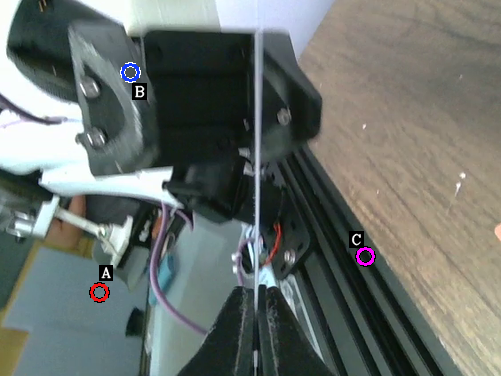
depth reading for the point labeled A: 126.2 in
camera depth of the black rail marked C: 12.5 in
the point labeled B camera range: 4.5 in
